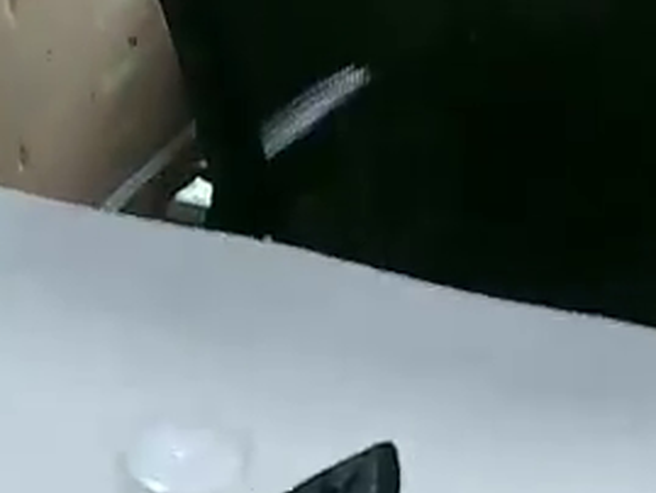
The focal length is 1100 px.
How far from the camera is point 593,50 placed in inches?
19.84

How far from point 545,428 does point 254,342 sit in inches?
4.67

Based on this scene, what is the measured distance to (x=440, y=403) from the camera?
15.73 inches

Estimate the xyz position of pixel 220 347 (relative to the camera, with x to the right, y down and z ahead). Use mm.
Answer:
(-41, 39, 429)

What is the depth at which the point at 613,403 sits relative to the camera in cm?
39.8

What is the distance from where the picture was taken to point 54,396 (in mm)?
404

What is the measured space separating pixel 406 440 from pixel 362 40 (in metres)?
0.25

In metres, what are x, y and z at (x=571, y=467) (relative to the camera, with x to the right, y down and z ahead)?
(0.084, 0.076, 0.368)

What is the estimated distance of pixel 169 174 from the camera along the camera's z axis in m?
1.57

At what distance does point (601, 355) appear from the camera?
42.5cm

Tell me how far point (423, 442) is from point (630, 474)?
0.239 ft

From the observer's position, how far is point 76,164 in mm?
1353

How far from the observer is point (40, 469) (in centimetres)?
37.1

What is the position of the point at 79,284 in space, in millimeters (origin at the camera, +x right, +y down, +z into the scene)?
(-101, 16, 467)

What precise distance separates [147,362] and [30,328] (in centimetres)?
5.2

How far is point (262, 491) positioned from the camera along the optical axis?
359 millimetres
